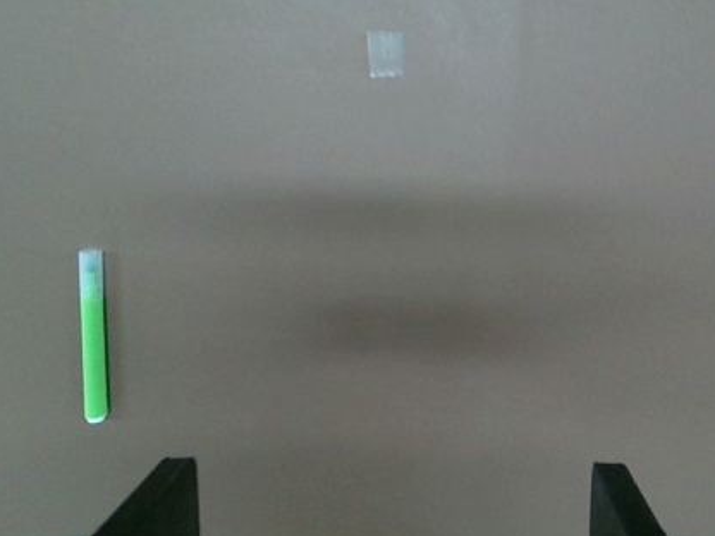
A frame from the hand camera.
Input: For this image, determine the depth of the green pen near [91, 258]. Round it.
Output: roughly 0.48 m
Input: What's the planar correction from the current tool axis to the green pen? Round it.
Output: left: 0.24 m; up: 0.01 m
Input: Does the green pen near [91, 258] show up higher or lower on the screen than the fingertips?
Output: higher
